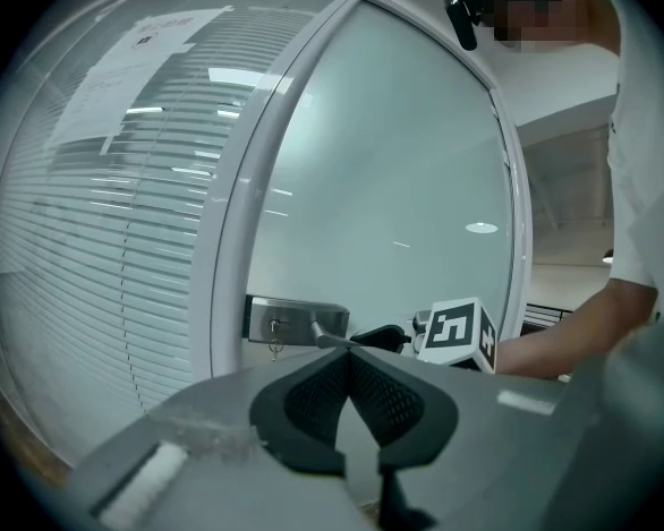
### Give the pixel coordinates of the lock plate.
(x=295, y=319)

### In three-dimensional space, how far apart are the spot at (x=215, y=166) and the spot at (x=367, y=223)?
10.1 inches

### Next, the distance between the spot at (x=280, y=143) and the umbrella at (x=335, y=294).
not in the image

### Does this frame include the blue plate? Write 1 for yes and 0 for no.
0

